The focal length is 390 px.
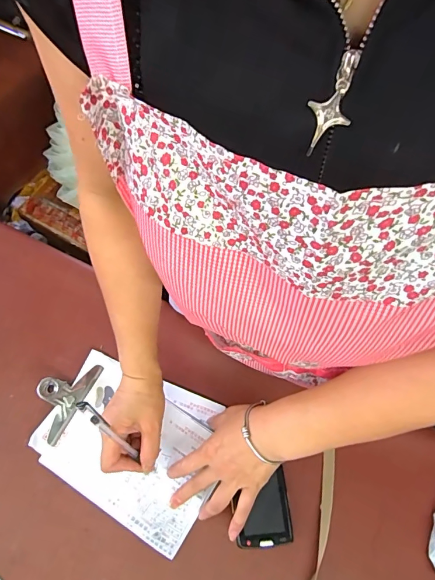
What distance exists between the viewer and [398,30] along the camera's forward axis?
0.158 metres

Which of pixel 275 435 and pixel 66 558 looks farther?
pixel 66 558

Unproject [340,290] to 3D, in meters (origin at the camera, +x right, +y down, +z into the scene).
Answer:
(0.063, 0.001, 0.204)

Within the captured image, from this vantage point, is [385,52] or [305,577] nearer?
[385,52]

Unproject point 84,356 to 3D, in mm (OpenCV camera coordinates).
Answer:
(-191, 96, 547)

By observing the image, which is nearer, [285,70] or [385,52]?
[385,52]

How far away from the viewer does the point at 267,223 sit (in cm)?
18.9

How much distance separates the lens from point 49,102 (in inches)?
34.73

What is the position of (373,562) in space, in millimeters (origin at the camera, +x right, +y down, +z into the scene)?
(187, 327, 447)

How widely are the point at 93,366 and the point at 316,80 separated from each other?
0.461m

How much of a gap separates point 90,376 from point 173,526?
0.222m

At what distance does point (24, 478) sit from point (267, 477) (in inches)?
12.16

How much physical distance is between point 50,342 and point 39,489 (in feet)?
0.648

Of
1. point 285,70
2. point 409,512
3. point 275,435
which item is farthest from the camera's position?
point 409,512

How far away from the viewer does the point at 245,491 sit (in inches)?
16.53

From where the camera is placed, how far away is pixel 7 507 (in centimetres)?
45.6

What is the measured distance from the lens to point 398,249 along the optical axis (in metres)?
0.175

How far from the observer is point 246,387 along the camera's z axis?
22.05 inches

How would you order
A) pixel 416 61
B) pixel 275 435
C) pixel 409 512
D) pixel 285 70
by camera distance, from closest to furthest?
1. pixel 416 61
2. pixel 285 70
3. pixel 275 435
4. pixel 409 512

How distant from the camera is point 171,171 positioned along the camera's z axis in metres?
0.209

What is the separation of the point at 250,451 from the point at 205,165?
0.319m

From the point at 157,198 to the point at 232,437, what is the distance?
0.956 feet

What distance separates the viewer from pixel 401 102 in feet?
0.550
